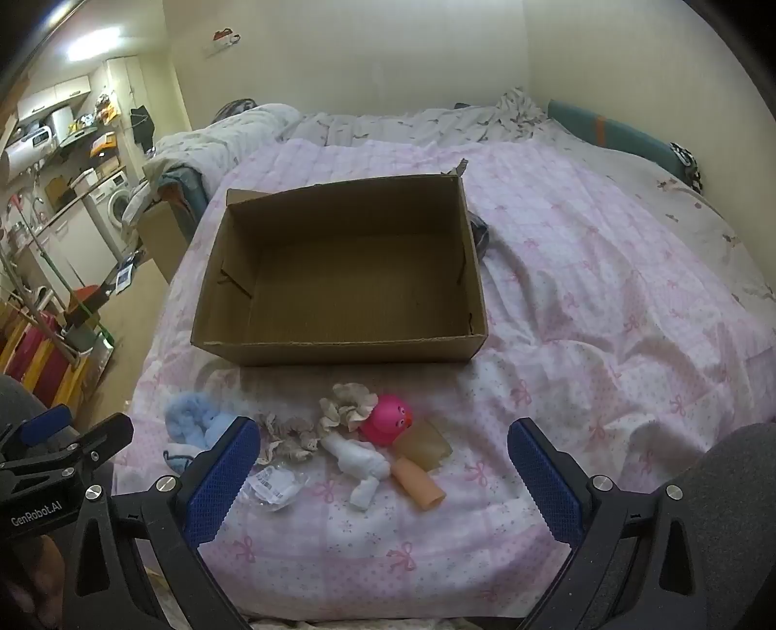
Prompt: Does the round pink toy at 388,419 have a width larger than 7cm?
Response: Nope.

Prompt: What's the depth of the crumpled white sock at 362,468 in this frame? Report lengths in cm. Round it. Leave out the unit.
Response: 22

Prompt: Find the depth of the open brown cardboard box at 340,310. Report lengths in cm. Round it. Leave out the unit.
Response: 35

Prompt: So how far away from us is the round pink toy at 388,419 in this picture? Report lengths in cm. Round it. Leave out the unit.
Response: 23

